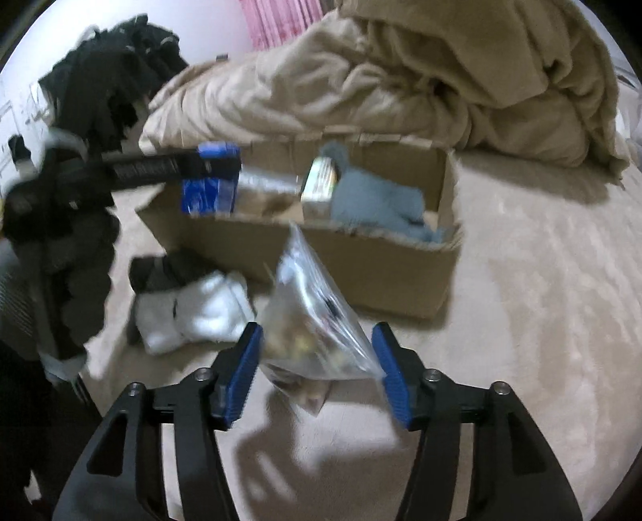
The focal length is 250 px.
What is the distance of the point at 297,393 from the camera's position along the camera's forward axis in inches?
5.05

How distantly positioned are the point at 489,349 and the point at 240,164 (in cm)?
22.0

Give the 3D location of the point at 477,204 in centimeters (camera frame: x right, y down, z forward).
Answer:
(15.8, -5.8, 20.4)

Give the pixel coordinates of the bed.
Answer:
(542, 281)

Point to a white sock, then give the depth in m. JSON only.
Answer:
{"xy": [193, 317], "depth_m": 0.148}

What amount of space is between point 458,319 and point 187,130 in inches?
24.44

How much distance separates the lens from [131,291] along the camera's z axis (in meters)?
0.22

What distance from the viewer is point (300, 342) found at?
0.338 feet

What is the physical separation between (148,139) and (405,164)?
862 millimetres

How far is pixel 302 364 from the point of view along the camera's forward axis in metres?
0.10

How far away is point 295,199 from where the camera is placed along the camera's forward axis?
0.25 meters

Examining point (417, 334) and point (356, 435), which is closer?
point (356, 435)

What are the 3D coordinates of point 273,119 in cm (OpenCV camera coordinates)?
(-7.1, -23.0, 34.5)

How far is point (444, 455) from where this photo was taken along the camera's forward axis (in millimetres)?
42

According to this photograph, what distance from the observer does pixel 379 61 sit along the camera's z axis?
0.866 ft

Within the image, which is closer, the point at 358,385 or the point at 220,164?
the point at 358,385

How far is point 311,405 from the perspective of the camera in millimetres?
124

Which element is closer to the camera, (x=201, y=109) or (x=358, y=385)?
(x=358, y=385)

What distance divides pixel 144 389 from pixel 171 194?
208 mm
